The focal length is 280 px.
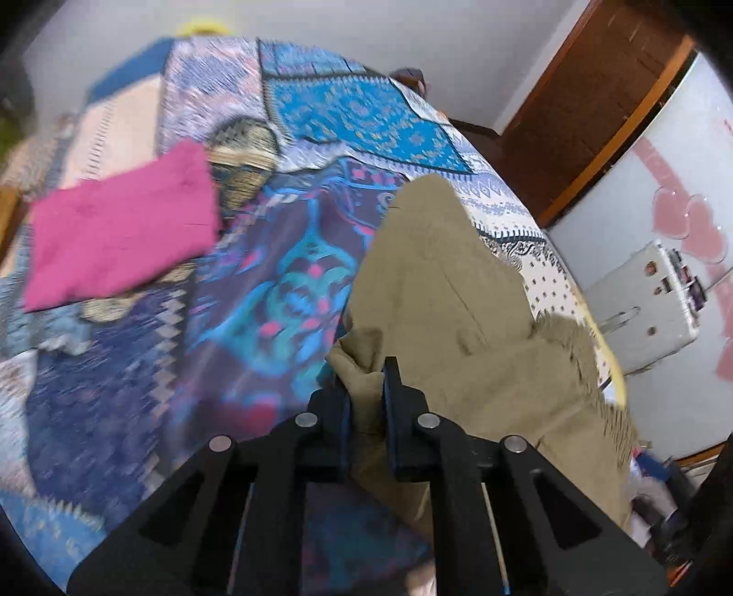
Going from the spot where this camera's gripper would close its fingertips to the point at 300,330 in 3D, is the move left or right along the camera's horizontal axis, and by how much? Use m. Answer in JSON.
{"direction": "left", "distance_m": 0.034}

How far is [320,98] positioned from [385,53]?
119.3 centimetres

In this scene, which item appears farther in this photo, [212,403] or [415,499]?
[212,403]

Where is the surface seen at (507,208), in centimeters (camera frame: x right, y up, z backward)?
(17.7, 11.0, -31.5)

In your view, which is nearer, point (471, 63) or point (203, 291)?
point (203, 291)

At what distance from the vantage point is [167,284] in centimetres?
17.4

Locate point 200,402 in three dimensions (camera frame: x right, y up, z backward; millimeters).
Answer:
(-77, -50, -107)

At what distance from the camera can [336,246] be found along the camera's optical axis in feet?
0.55

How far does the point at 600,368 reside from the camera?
0.800ft

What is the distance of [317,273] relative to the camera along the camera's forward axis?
0.511 feet

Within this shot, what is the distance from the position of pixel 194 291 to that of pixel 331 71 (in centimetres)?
45.3

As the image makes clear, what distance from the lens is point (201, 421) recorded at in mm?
102

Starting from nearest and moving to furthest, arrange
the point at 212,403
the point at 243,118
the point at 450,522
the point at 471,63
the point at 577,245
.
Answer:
1. the point at 450,522
2. the point at 212,403
3. the point at 243,118
4. the point at 577,245
5. the point at 471,63

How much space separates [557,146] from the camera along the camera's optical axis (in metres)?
1.40

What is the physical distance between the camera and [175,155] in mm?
229

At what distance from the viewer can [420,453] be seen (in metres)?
0.06

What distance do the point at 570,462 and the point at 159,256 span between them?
13.78 inches

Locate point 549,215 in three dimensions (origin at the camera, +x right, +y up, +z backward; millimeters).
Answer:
(885, 387, -1122)

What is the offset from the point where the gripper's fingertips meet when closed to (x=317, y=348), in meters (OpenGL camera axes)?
(-0.025, 0.008, -0.007)

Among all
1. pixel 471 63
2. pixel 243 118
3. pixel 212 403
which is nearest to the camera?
pixel 212 403

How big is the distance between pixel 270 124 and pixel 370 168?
0.543ft

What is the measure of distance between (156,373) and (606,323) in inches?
44.88

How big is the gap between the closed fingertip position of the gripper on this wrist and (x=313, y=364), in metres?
0.03

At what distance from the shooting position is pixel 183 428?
9.9 centimetres

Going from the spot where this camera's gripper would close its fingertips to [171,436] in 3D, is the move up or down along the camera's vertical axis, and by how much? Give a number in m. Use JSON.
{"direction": "down", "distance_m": 0.031}

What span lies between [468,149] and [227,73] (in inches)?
15.65

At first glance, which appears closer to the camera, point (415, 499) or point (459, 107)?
point (415, 499)
